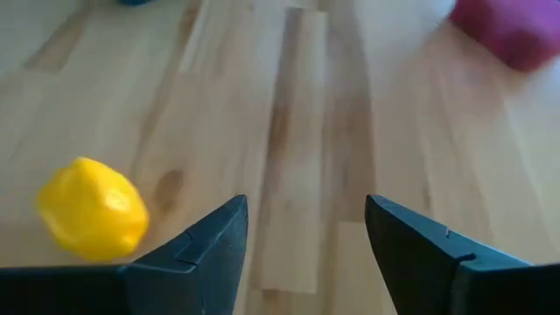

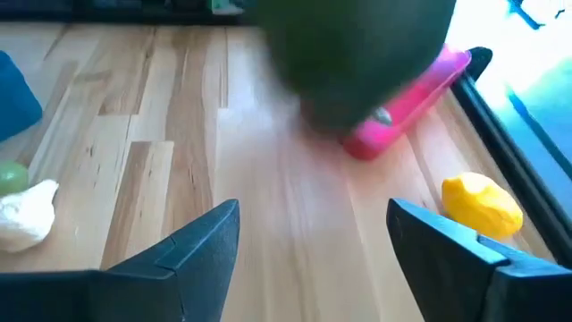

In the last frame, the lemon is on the right.
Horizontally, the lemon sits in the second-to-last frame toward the left.
